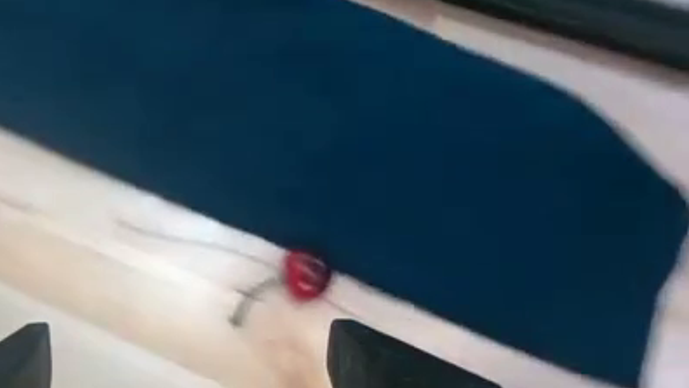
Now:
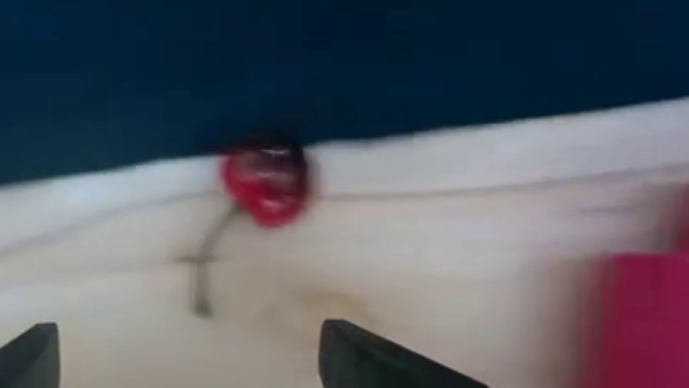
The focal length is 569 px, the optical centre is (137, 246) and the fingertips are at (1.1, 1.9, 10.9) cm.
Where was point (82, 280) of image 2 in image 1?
[182, 271]
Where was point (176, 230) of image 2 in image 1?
[243, 274]
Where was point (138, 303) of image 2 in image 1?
[202, 299]
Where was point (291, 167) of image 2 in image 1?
[321, 275]
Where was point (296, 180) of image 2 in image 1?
[321, 282]
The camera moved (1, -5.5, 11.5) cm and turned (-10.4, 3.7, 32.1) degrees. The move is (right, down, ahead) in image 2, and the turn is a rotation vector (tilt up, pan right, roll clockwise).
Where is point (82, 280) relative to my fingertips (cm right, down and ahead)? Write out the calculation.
In image 1: (182, 271)
Lens distortion: small
Without the rotation = (182, 271) rotated by (10.4, -3.7, -32.1) degrees = (125, 155)
Disparity in y = 155 − 280 = -125 px
Pixels from centre = 155 − 246 = -91 px
Depth = (focal length × move down − pixels from centre × move ahead) / disparity = (569 × (-5.5) − (-91) × 11.5) / (-125) = (-3129.5 − (-1046.5)) / (-125) = -2083 / (-125) = 16.7 cm
Right of the camera = (x − centre x) × depth / focal length = (82 − 137) × 16.7 / 569 = -1.6 cm
Down from the camera = (y − centre y) × depth / focal length = (280 − 246) × 16.7 / 569 = 1.0 cm
From the fingertips = (right, down, depth) − fingertips = (-1.6, 1.0, 16.7) − (1.1, 1.9, 10.9) = (-2.7, -0.9, 5.8) cm
Between the fingers? no
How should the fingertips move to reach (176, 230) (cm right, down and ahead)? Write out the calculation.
In image 1: (243, 274)
Lens distortion: small
Without the rotation = (243, 274) rotated by (10.4, -3.7, -32.1) degrees = (179, 125)
Disparity in y = 125 − 230 = -105 px
Pixels from centre = 125 − 246 = -121 px
Depth = (focal length × move down − pixels from centre × move ahead) / disparity = (569 × (-5.5) − (-121) × 11.5) / (-105) = (-3129.5 − (-1391.5)) / (-105) = -1738 / (-105) = 16.6 cm
Right of the camera = (x − centre x) × depth / focal length = (176 − 137) × 16.6 / 569 = 1.1 cm
Down from the camera = (y − centre y) × depth / focal length = (230 − 246) × 16.6 / 569 = -0.5 cm
From the fingertips = (right, down, depth) − fingertips = (1.1, -0.5, 16.6) − (1.1, 1.9, 10.9) = (0.0, -2.4, 5.7) cm
Between the fingers? no
